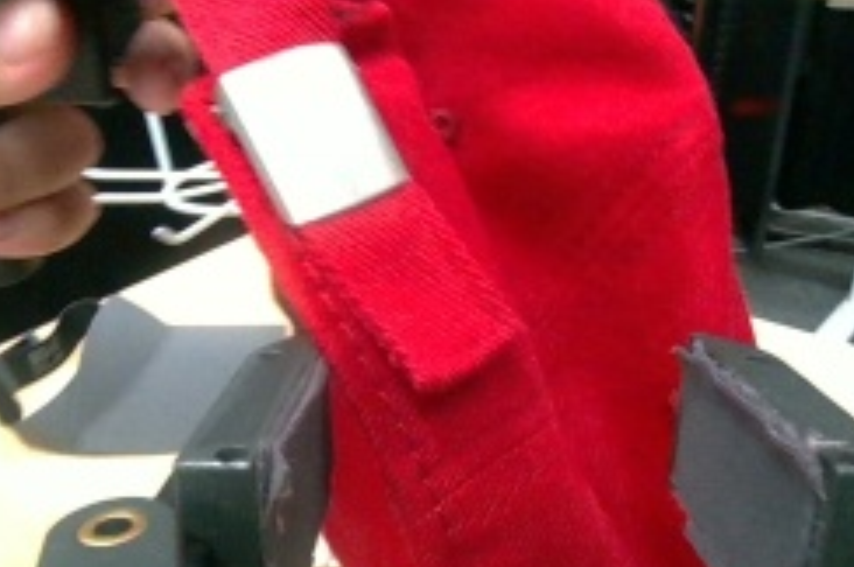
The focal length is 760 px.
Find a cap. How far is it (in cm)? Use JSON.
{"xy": [530, 292], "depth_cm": 14.7}
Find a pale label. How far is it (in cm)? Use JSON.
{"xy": [313, 131], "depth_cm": 11.9}
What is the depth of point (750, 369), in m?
0.091
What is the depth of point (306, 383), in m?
0.088
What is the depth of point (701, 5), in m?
1.959
